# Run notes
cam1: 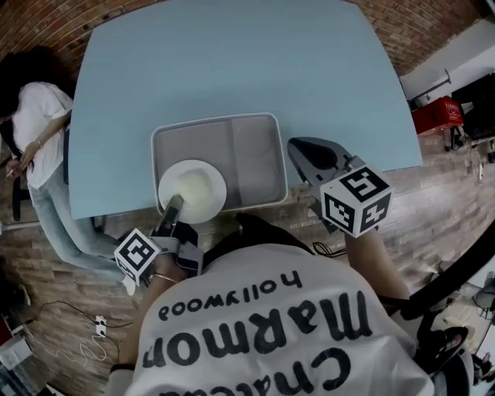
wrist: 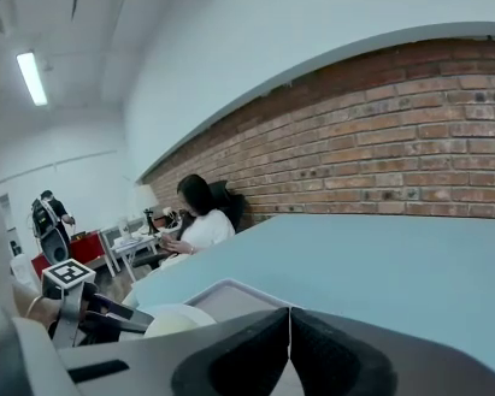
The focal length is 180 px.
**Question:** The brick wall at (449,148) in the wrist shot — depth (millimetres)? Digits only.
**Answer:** 389

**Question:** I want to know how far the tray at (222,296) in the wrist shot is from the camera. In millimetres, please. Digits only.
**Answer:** 373

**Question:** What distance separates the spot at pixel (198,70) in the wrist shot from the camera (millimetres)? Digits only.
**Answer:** 1210

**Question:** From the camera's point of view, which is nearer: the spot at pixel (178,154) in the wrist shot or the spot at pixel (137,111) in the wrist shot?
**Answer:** spot at pixel (178,154) in the wrist shot

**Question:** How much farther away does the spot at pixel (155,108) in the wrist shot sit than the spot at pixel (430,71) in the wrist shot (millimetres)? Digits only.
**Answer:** 1604

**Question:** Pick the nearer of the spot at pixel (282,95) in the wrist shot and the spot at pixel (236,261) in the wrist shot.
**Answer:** spot at pixel (236,261) in the wrist shot

